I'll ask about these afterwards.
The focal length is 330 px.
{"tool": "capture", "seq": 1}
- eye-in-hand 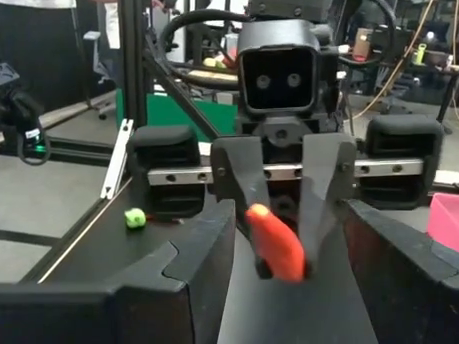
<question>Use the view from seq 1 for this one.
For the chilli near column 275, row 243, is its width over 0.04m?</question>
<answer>no</answer>
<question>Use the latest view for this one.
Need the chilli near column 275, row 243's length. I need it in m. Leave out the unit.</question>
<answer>0.036</answer>
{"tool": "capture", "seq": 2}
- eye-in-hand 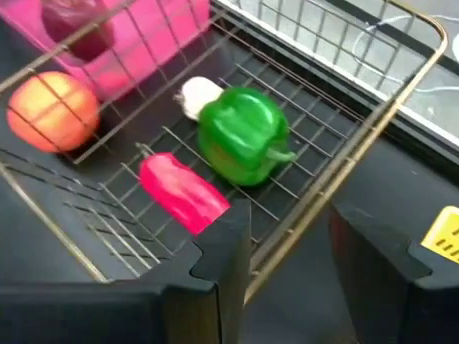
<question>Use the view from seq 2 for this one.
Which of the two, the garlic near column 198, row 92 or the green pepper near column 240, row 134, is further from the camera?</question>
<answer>garlic</answer>
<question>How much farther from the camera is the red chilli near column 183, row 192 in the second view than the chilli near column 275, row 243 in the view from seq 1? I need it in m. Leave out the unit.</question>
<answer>0.159</answer>
